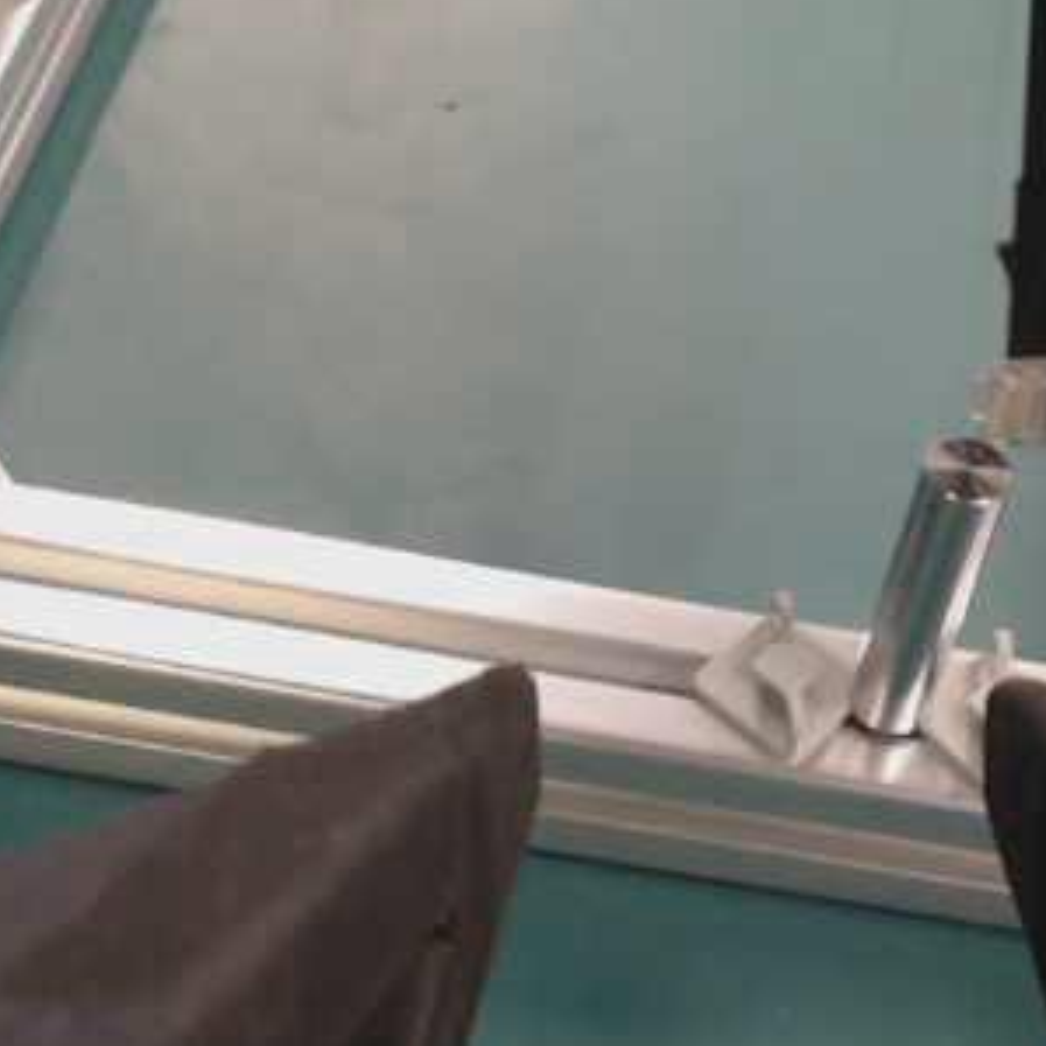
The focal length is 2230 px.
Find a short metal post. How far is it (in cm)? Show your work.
Pixel: (963, 484)
Endpoints: (886, 571), (969, 599)
Apparent span = √((969 − 886)² + (599 − 571)²) = 88 px
True span ≈ 1.2 cm
Distance from the camera = focal length × true span / apparent span = 2230 × 1.2 / 88 = 30.4 cm
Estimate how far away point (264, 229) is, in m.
0.421
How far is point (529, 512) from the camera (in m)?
0.386
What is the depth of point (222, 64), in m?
0.450
